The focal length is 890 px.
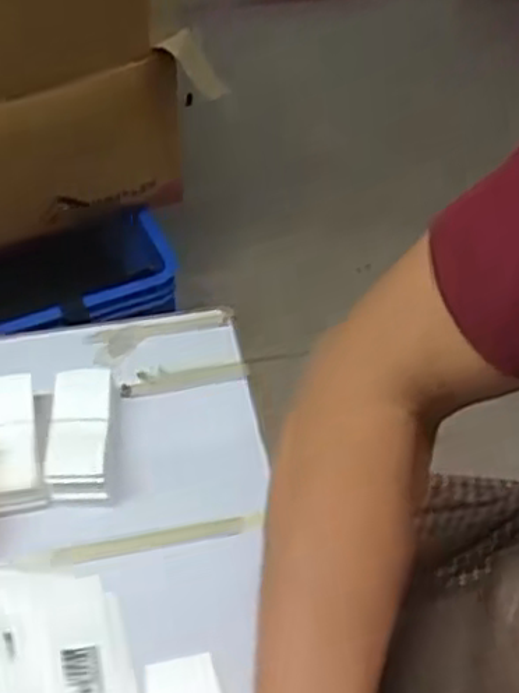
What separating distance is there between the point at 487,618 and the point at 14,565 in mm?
246

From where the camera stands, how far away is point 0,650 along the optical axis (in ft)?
1.297

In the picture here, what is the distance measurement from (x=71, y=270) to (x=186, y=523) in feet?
2.974

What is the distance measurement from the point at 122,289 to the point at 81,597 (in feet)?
2.816

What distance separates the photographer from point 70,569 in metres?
0.442

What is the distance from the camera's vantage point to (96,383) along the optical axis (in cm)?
49.2

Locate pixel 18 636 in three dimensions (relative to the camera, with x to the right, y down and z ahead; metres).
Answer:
(-0.114, 0.137, 0.403)

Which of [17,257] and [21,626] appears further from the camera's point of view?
[17,257]

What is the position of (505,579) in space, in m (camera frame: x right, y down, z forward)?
(0.128, 0.121, 0.461)

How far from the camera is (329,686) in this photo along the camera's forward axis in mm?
342

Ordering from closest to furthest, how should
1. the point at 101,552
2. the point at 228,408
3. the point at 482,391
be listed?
the point at 482,391 → the point at 101,552 → the point at 228,408

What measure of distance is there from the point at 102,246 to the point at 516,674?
1.012 meters

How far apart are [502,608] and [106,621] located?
0.197 metres

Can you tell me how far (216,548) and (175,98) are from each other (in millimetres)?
907

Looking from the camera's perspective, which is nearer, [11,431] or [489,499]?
[11,431]

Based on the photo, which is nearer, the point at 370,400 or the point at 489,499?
the point at 370,400

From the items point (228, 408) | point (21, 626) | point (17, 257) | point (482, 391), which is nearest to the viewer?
point (482, 391)

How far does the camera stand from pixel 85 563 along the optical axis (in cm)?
44.4

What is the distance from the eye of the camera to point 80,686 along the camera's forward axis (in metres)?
0.394

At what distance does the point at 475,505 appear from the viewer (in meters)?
0.523

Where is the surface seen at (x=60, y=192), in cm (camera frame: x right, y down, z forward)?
(-27.0, -20.8, 120.6)

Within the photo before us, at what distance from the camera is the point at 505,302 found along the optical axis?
0.326 meters

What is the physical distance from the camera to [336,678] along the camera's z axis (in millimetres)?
343
